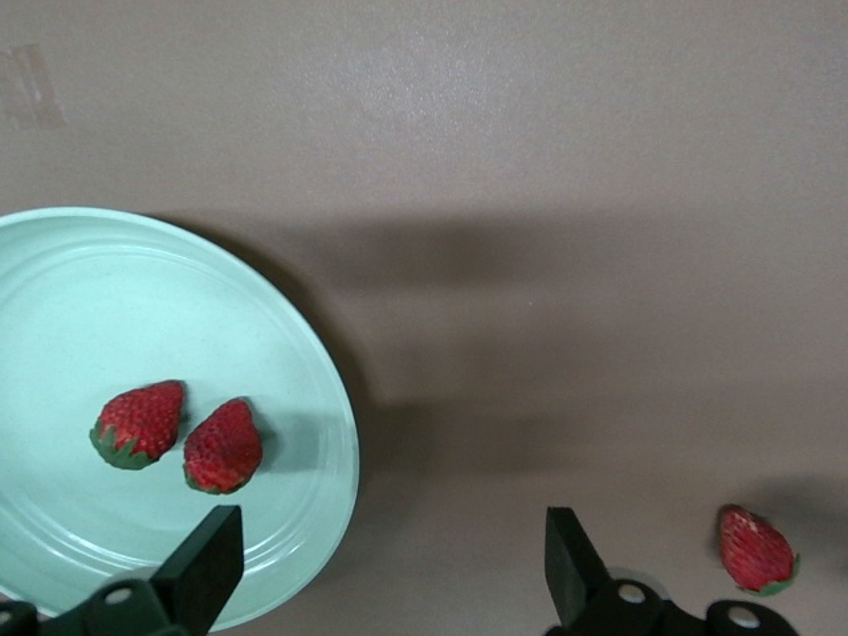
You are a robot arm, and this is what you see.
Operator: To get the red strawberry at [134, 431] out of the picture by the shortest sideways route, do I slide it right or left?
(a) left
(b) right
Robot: a
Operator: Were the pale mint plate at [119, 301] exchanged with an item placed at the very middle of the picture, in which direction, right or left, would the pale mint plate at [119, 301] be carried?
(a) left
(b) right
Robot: b
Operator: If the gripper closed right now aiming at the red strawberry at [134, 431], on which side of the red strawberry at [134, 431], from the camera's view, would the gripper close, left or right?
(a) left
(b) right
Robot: b
